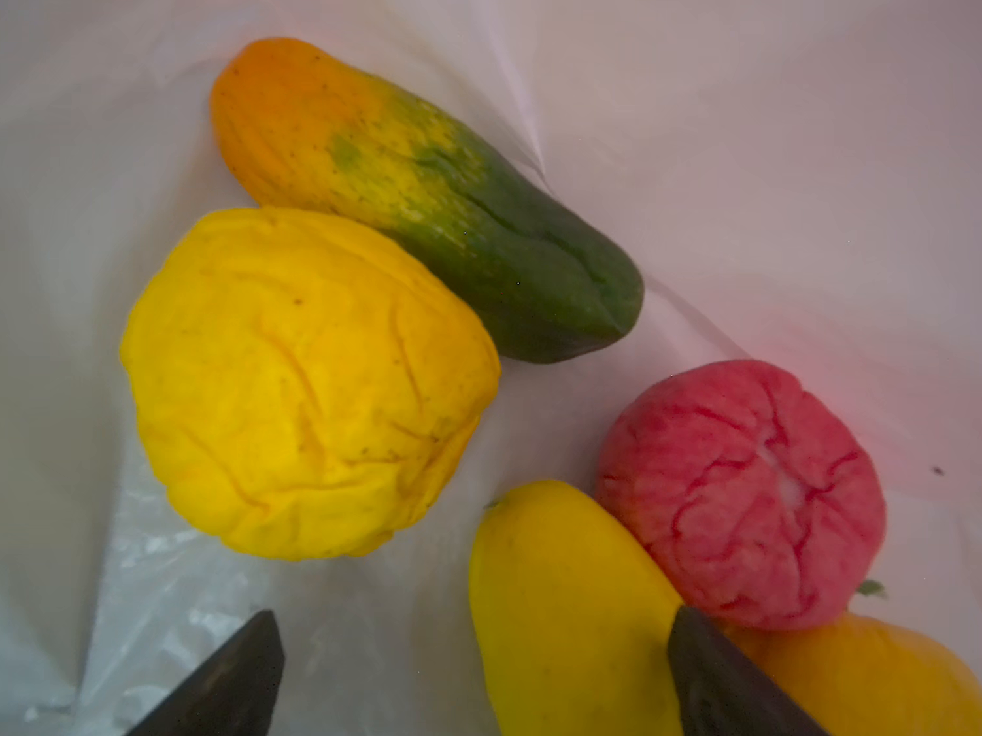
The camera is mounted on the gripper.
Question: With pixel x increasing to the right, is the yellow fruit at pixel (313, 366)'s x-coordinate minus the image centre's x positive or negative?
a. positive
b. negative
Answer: b.

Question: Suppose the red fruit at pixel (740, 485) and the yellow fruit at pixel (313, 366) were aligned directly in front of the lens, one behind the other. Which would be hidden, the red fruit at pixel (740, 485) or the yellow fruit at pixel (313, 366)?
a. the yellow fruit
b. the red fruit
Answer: b.

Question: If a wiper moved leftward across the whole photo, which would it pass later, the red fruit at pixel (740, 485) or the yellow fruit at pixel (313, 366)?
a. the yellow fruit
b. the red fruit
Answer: a.

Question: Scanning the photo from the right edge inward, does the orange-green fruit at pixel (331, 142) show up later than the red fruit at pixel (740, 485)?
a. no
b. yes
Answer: b.

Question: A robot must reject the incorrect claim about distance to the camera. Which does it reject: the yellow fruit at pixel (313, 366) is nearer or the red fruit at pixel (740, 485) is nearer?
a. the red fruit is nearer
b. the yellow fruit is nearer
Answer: a.

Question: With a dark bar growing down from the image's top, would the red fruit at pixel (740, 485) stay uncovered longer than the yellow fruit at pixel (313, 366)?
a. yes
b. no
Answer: a.

